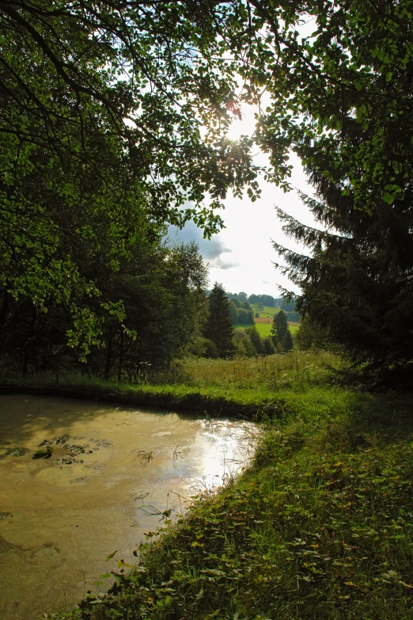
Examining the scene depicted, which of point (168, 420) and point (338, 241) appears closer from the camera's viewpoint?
point (168, 420)

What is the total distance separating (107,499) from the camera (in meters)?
3.89

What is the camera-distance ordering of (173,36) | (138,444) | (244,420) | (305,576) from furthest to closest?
1. (244,420)
2. (138,444)
3. (173,36)
4. (305,576)

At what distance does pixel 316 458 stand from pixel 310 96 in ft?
11.5

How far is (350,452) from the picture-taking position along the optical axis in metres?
4.28

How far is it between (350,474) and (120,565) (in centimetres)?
219

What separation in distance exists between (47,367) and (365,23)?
464 inches

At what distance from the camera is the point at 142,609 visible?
2104 mm

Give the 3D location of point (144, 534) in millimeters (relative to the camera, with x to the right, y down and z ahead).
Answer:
(-508, 1833, 3098)

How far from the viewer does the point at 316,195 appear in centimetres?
862

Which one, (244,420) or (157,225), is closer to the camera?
(157,225)

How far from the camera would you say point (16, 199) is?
5.17 metres

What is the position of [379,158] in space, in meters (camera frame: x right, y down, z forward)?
(1.45, -1.27, 3.17)

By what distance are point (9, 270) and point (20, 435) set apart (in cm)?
263

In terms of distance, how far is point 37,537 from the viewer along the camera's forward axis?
3.22 m

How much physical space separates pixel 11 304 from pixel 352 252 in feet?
29.6

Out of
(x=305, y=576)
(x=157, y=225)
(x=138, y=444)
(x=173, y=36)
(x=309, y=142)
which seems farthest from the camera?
(x=309, y=142)

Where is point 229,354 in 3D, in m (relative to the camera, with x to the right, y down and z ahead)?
(2.60, 4.93, 42.09)

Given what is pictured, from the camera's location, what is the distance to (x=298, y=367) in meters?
9.96

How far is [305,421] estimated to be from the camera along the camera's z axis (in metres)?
5.90

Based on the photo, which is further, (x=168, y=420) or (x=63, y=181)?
(x=168, y=420)

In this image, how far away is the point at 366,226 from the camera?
7422mm

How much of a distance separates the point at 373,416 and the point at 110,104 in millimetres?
5320
